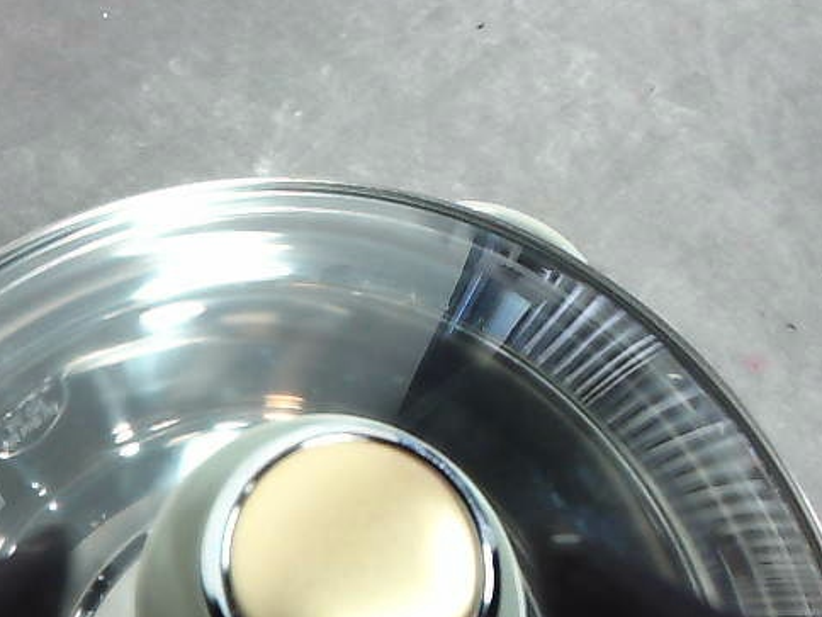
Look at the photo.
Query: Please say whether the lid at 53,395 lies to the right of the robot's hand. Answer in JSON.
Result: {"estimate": false}
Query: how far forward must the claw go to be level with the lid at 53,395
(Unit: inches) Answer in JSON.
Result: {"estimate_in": 2.7}
